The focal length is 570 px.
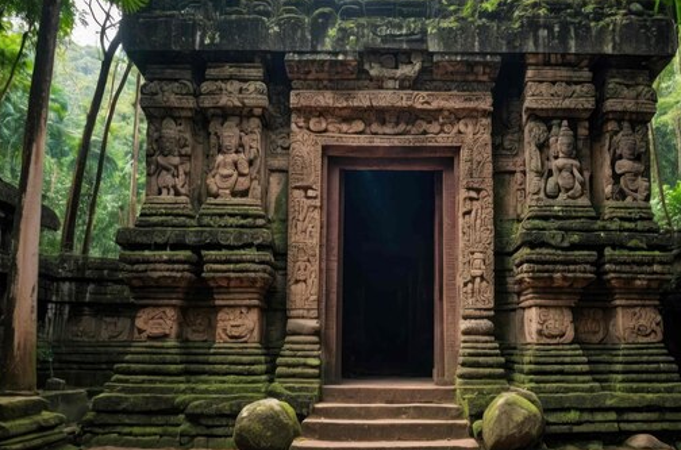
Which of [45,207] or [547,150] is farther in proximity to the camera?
[45,207]

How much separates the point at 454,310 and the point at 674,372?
7.79ft

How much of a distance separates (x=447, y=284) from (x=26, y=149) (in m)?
4.52

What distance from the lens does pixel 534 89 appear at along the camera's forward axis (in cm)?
637

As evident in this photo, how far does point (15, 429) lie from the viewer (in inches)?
199

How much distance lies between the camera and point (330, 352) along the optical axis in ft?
21.3

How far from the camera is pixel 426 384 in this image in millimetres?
6644

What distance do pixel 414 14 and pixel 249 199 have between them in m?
2.88

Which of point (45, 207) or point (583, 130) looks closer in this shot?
point (583, 130)

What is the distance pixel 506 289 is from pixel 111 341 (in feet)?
18.6

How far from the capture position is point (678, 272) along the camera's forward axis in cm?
732

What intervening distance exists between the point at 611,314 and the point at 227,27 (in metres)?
5.35

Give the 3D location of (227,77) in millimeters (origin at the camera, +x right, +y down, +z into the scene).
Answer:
(-1283, -1680, 6628)

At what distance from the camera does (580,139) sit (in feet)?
21.3

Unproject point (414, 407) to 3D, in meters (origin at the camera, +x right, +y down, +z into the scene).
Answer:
(0.75, 1.85, 5.70)

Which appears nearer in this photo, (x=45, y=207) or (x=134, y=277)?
(x=134, y=277)

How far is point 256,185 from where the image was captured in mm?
6541

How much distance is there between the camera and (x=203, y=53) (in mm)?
6610

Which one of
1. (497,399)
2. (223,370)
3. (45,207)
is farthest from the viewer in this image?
(45,207)

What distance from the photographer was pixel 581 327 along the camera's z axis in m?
6.17

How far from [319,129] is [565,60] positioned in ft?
9.52

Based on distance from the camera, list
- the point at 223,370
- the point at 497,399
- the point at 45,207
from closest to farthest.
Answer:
1. the point at 497,399
2. the point at 223,370
3. the point at 45,207

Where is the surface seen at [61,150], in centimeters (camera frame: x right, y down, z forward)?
(-1267, -337, 2669)
